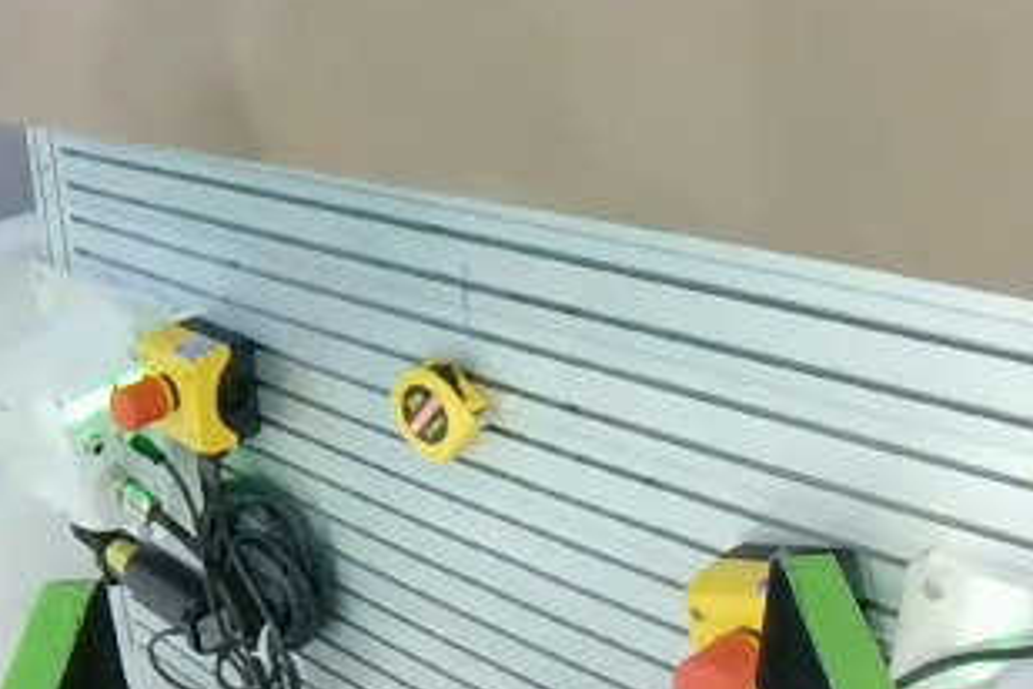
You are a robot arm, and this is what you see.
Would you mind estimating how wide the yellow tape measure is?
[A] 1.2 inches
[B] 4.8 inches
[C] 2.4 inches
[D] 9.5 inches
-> C
